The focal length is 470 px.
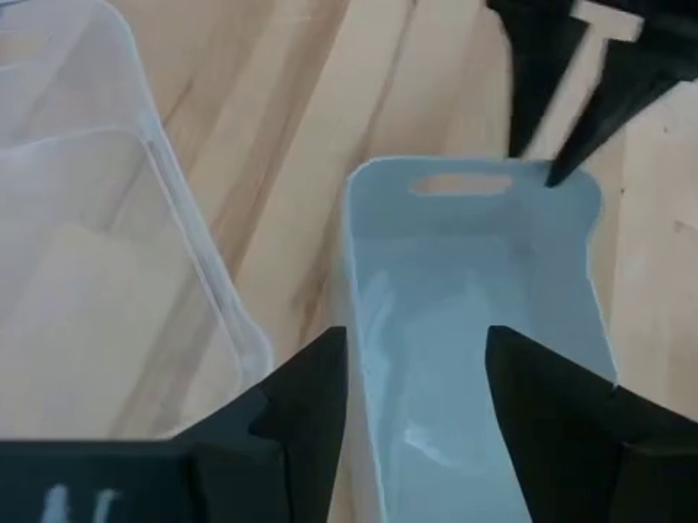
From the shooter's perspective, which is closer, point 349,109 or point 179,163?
point 179,163

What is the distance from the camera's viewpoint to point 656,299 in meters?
0.311

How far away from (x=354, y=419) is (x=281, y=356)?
0.052m

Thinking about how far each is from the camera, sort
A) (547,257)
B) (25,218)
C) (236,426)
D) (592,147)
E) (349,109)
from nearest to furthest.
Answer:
(236,426) < (592,147) < (25,218) < (547,257) < (349,109)

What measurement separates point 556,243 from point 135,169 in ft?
0.809

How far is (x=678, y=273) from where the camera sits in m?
0.322

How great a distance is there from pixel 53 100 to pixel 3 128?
0.097 ft

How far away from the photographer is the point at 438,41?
0.349 meters

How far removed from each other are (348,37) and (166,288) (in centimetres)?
21.3

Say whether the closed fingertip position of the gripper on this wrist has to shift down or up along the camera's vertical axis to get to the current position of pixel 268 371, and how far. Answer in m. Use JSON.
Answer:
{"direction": "down", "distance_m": 0.038}

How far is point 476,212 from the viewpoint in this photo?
0.276m

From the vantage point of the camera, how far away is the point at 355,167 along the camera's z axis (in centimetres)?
30.0

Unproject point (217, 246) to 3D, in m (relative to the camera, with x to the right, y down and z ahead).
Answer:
(-0.073, -0.008, 0.267)

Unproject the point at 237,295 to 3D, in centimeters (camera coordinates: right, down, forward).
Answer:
(-6.0, 1.9, 26.0)

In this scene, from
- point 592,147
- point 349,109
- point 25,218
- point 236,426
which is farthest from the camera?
point 349,109

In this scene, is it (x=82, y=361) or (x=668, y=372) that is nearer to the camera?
(x=82, y=361)

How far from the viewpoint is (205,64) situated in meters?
0.305

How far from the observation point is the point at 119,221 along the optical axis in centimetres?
26.2

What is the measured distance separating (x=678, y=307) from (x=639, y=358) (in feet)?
0.176

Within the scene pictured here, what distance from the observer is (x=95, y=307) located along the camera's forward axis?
245 mm

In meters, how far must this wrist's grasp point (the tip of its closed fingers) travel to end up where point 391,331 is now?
0.160

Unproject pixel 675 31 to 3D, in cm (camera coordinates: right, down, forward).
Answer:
(12.4, -8.8, 17.3)

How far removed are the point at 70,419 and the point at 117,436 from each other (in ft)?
0.075

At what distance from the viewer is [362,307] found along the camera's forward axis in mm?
269

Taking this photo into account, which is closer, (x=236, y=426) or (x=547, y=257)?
(x=236, y=426)

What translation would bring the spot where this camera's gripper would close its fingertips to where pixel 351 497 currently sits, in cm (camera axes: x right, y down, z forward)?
(-1.4, 9.9, 12.8)

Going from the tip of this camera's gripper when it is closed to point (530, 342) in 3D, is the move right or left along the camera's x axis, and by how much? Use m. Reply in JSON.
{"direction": "right", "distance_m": 0.021}
